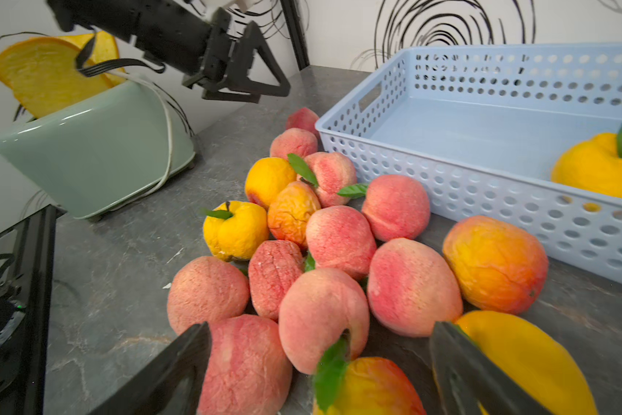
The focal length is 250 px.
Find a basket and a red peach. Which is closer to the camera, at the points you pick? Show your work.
Basket: at (468, 119), depth ≈ 37.7 cm
Red peach: at (324, 307), depth ≈ 16.3 cm
Comparison: 16.3 < 37.7
Closer: red peach
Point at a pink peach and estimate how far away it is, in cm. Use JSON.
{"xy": [209, 293], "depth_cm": 21.4}
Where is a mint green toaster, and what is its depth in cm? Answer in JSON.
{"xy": [91, 152], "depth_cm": 38.8}
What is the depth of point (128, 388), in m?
0.063
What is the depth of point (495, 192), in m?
0.211
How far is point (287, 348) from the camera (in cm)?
16.5
